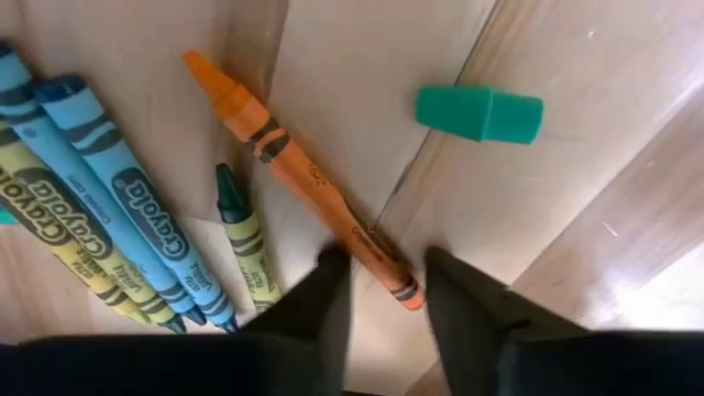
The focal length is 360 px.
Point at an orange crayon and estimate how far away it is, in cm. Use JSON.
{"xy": [297, 175], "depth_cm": 8.1}
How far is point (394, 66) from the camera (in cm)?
7.2
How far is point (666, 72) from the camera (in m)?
0.074
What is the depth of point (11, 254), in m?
0.099
